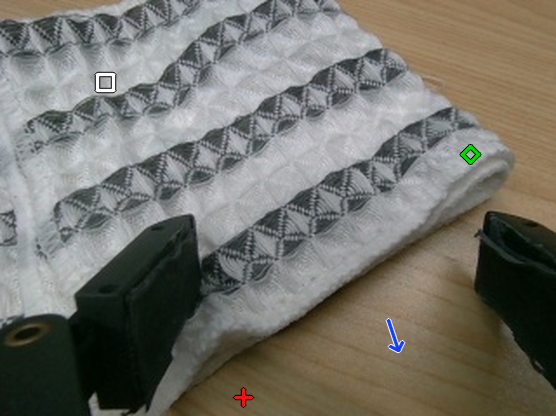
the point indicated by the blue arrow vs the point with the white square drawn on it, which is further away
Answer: The point with the white square drawn on it is deeper.
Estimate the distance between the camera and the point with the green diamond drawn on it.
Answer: Depth: 10.3 centimeters.
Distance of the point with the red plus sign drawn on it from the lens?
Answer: The point with the red plus sign drawn on it sits about 9.3 centimeters away.
